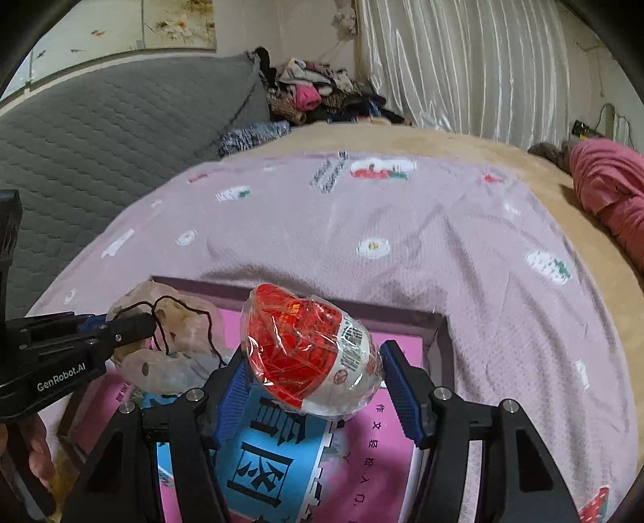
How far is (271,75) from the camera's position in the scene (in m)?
1.280

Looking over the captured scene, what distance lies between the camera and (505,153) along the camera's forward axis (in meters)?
0.691

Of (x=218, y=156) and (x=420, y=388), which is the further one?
(x=218, y=156)

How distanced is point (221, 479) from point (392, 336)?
169 millimetres

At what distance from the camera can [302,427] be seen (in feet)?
0.484

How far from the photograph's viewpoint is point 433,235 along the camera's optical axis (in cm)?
26.8

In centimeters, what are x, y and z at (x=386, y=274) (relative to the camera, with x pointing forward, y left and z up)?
(23.2, -6.4, 0.7)

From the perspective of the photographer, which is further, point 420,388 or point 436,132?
point 436,132

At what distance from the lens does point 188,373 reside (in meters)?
0.145

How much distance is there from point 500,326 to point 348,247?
0.178 m

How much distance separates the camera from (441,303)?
0.654 feet

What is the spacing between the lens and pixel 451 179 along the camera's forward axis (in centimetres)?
41.2

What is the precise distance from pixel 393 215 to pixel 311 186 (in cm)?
17.5

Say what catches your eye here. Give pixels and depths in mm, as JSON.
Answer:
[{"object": "box", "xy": [439, 330], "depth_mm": 168}]

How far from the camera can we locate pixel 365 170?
0.469m

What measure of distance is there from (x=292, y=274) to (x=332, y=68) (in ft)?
7.760

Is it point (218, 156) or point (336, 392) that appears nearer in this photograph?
point (336, 392)

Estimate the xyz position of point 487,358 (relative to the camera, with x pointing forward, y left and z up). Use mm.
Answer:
(157, -133, -61)
